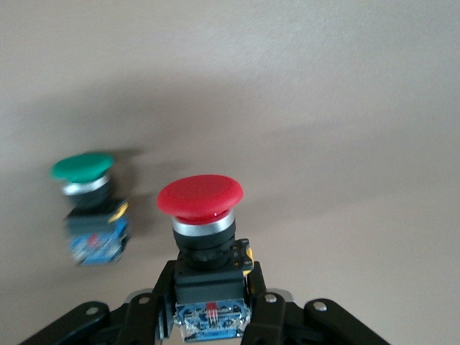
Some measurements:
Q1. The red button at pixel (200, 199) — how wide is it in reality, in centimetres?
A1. 4 centimetres

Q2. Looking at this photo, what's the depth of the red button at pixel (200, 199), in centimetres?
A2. 12 centimetres

